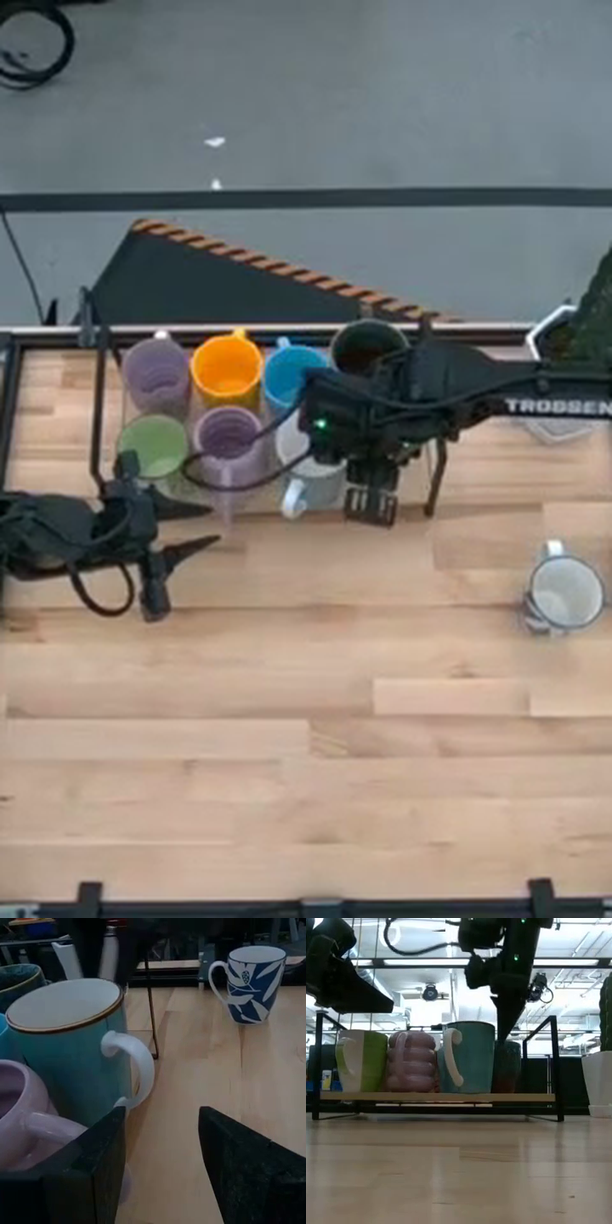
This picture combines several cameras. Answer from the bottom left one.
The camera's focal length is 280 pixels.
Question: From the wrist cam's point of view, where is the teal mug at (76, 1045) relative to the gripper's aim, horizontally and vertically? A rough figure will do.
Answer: left 5cm, up 1cm

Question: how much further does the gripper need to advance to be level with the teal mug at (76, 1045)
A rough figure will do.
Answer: approximately 9cm

